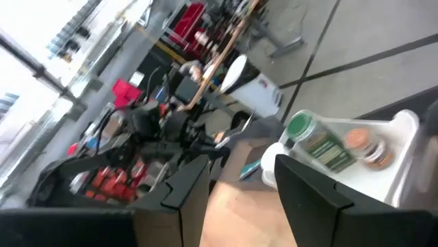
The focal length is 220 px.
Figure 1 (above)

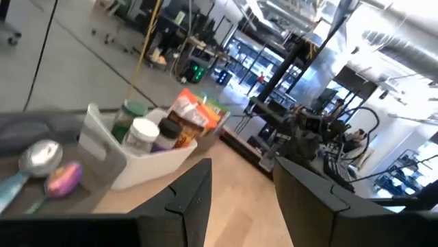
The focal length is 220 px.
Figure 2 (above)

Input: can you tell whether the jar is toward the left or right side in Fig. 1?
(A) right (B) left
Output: A
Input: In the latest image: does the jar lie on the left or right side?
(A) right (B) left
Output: B
